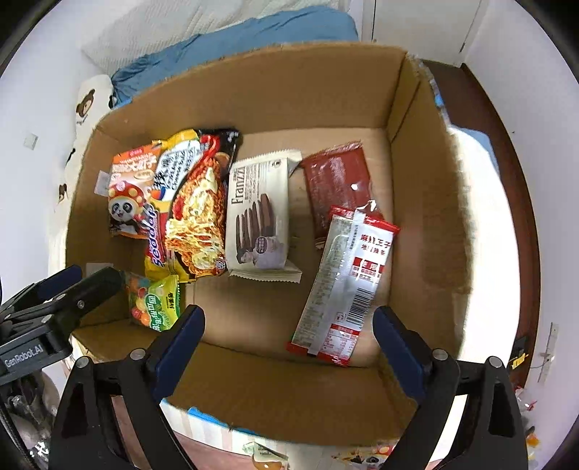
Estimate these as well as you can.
[INFO] dark red pack in view: yes
[INFO] the cardboard box near (427, 203) depth value: 12.3cm
[INFO] Franzzi wafer pack pixel: (261, 217)
